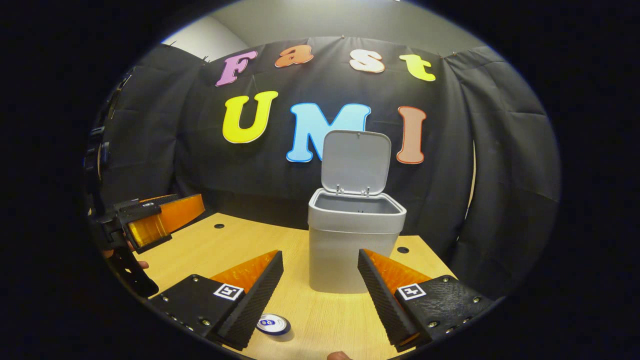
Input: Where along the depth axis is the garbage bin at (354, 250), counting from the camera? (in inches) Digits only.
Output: 11.8
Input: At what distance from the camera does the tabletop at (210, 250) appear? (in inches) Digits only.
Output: 16.2
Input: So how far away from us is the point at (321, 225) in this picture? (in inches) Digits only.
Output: 11.4
